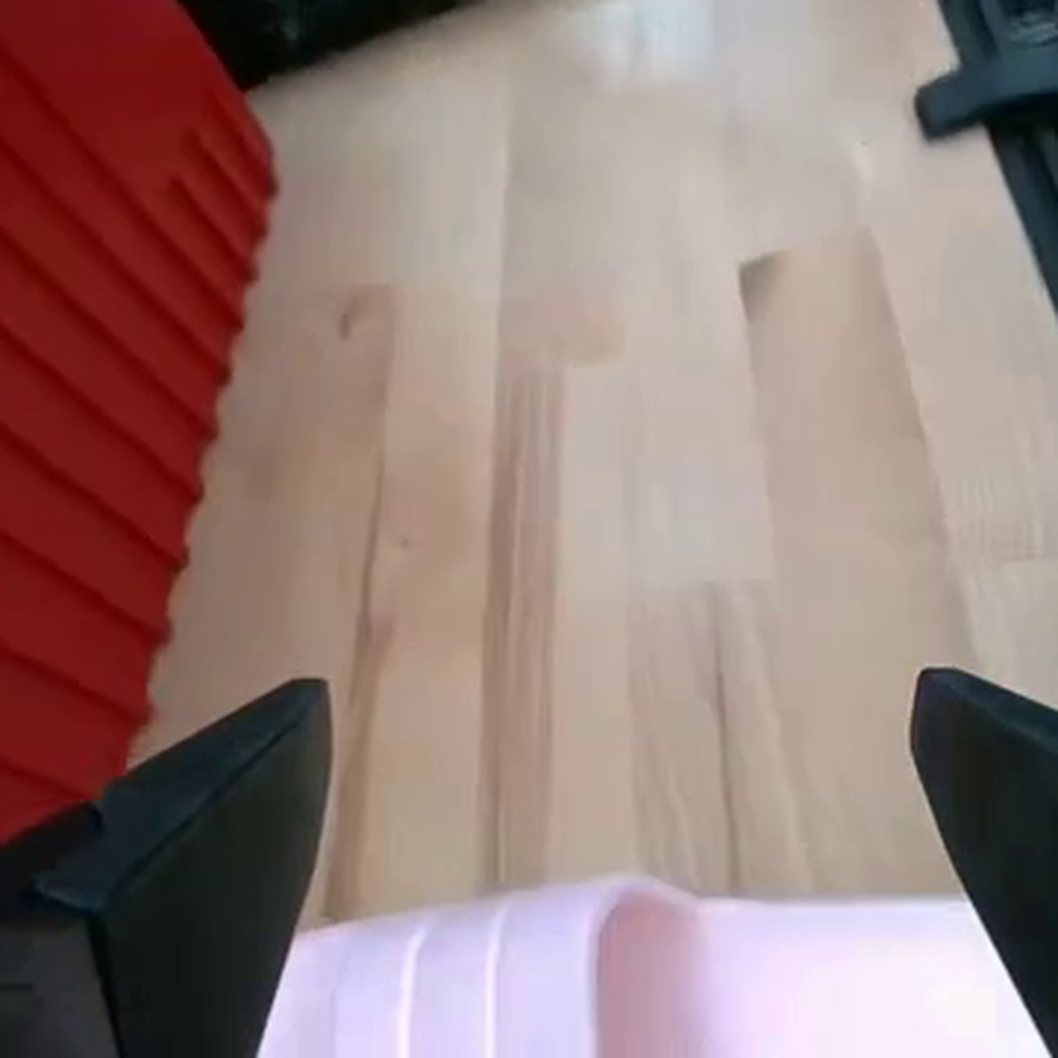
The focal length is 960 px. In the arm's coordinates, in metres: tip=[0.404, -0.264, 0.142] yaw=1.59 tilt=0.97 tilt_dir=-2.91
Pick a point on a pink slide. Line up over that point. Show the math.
Pink slide: pixel (659, 974)
Spot straight below the gripper: (748, 926)
Offset right in the picture ≈ -0.019 m
Offset up in the picture ≈ -0.010 m
Picture right, in the arm's axes = (cos(yaw), sin(yaw)) = (cos(1.59), sin(1.59)) = (-0.019, 1.000)
Picture up, in the arm's axes = (-sin(yaw), cos(yaw)) = (-1.000, -0.019)
Move = offset right * picture right + offset up * picture up = -0.019 * (-0.019, 1.000) + (-0.010) * (-1.000, -0.019) = (0.010, -0.019) m
New position = tip + move = (0.404, -0.264) + (0.010, -0.019) = (0.414, -0.283) m
Distance to move = sqrt(0.010^2 + (-0.019)^2) = 0.021 m
Lined up already (within 0.02 m)? 0.021 >= 0.02, so no
